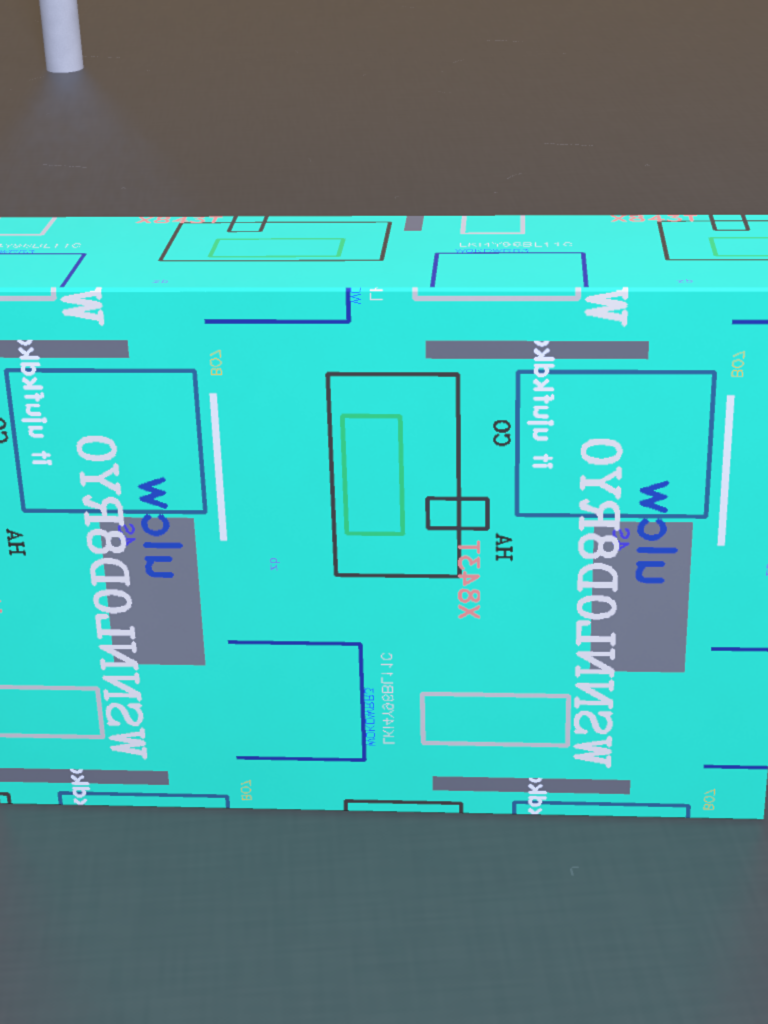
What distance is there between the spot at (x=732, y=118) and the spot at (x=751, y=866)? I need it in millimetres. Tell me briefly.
Just about 809 millimetres.

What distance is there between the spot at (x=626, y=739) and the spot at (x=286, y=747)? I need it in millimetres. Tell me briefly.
Just about 94 millimetres.

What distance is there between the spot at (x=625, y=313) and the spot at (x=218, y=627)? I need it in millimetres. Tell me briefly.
Just about 139 millimetres.

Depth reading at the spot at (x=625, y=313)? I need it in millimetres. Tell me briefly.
I'd say 442 millimetres.

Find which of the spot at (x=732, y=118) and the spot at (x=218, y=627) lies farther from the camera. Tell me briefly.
The spot at (x=732, y=118) is more distant.

